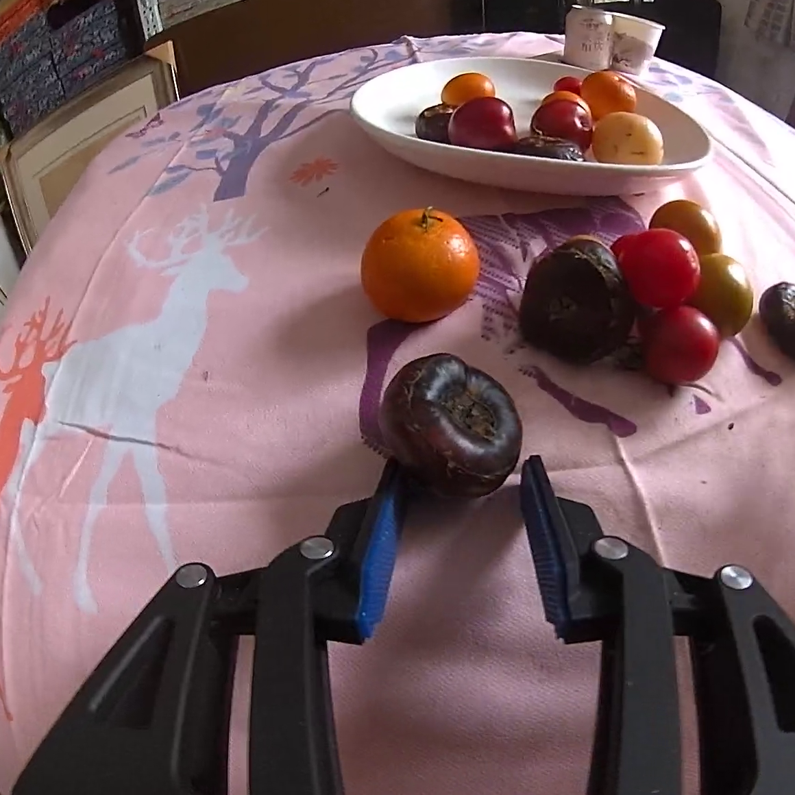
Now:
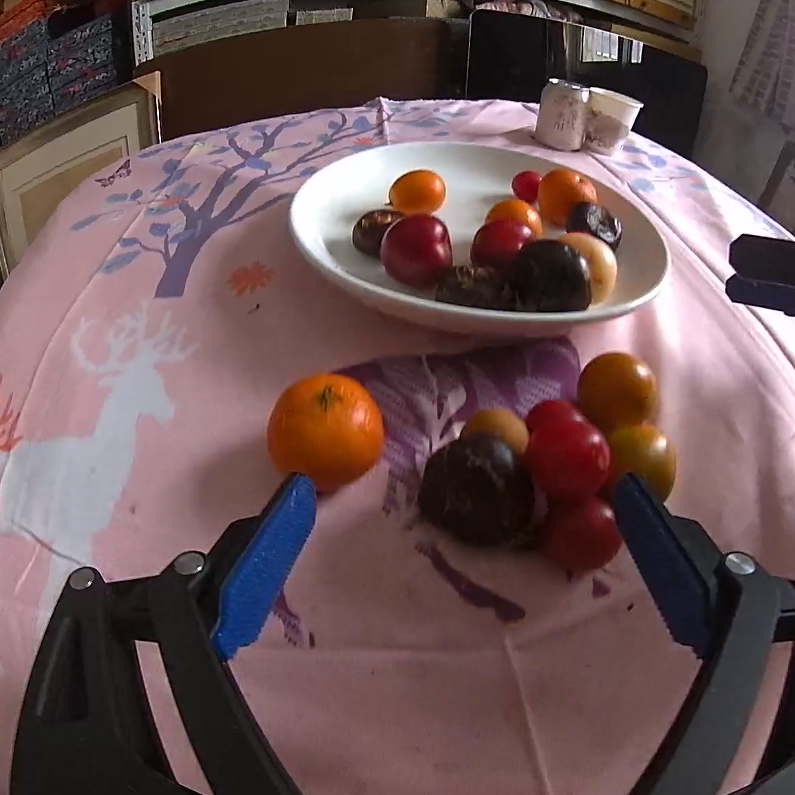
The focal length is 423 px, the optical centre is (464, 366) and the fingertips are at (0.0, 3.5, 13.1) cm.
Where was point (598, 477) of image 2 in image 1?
[692, 283]
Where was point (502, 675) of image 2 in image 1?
[624, 490]
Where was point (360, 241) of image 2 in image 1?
[424, 131]
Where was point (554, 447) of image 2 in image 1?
[648, 253]
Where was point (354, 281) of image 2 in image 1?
[433, 144]
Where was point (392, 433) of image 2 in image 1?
[482, 273]
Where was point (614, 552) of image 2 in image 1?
[712, 363]
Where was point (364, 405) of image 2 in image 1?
[461, 231]
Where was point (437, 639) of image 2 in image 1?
[553, 457]
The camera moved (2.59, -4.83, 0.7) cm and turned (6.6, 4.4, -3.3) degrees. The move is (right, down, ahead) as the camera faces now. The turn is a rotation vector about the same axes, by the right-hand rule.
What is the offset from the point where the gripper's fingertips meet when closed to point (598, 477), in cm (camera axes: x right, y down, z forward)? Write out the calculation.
In image 1: (692, 283)
Lens distortion: too large to triangulate
Depth by eye ≈ 13.1 cm
Right of the camera ≈ 4.4 cm
Down from the camera ≈ 3.6 cm
From the fingertips = (right, down, depth) − fingertips = (4.4, 3.6, 13.1) − (0.0, 3.5, 13.1) = (4.4, 0.1, 0.0) cm
Is that point where the fingertips would close? maybe
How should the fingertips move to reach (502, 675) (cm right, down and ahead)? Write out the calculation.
In image 1: (624, 490)
Lens distortion: too large to triangulate
Depth by eye ≈ 11.5 cm
Right of the camera ≈ 1.3 cm
Down from the camera ≈ 10.5 cm
From the fingertips = (right, down, depth) − fingertips = (1.3, 10.5, 11.5) − (0.0, 3.5, 13.1) = (1.3, 7.0, -1.6) cm
Is that point where the fingertips would close? no
